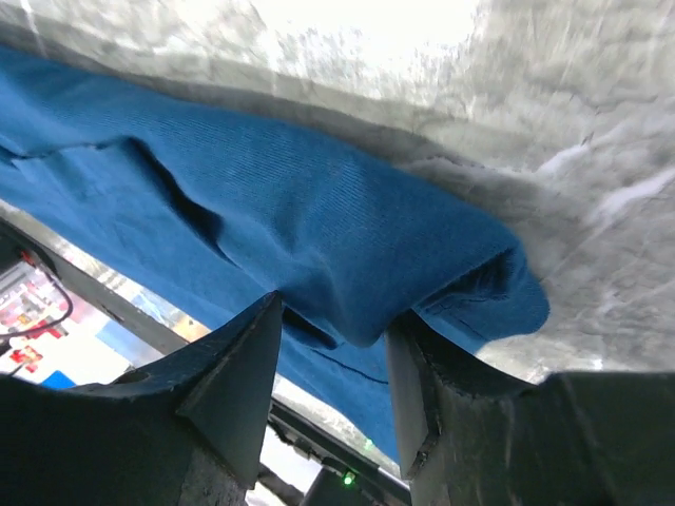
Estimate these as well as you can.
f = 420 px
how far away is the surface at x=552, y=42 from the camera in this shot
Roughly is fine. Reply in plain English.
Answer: That's 3 inches.
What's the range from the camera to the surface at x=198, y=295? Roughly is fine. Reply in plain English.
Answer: Depth: 9 inches.
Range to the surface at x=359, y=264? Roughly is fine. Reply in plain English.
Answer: It's roughly 5 inches from the lens.
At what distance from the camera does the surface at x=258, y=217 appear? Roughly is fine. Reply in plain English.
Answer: Around 5 inches.
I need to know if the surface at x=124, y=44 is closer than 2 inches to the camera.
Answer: no
